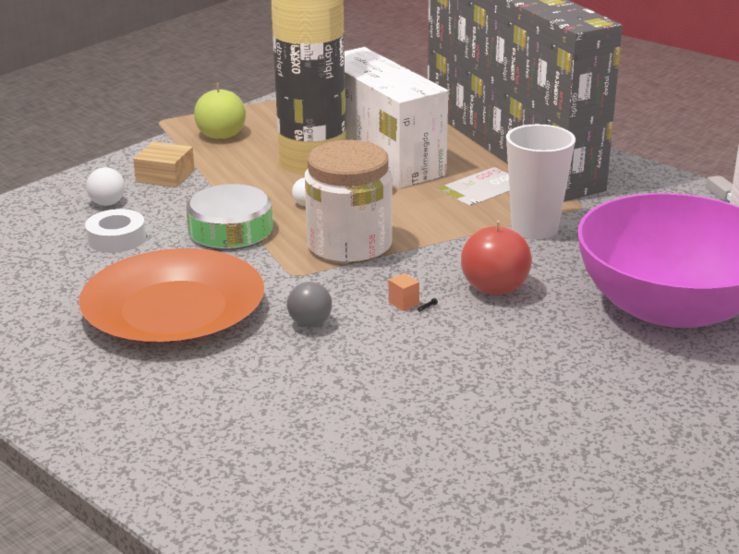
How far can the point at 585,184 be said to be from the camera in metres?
1.30

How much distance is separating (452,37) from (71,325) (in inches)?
23.04

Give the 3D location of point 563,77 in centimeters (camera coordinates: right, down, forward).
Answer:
(19.5, -20.2, 124.8)

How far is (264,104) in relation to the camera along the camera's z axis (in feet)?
5.08

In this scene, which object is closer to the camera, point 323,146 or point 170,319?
point 170,319

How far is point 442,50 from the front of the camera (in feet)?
4.79

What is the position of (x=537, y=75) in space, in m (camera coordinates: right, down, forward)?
(0.175, -0.210, 1.289)

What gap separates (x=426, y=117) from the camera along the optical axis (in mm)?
1311

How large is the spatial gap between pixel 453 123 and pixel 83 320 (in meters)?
0.56

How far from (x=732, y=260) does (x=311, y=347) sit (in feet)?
1.31

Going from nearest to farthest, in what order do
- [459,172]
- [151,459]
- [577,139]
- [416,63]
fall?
1. [151,459]
2. [577,139]
3. [459,172]
4. [416,63]

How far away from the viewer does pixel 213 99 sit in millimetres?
1423

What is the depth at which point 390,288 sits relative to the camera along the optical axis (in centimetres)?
111.8

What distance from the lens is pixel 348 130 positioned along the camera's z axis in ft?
4.56

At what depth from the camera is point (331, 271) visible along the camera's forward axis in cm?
117.7

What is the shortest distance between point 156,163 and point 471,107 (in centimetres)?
36.7

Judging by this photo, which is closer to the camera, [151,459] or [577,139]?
[151,459]

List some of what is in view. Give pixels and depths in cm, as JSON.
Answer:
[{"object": "ball", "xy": [105, 186], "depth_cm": 127.9}, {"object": "plug", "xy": [720, 187], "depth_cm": 130.3}]
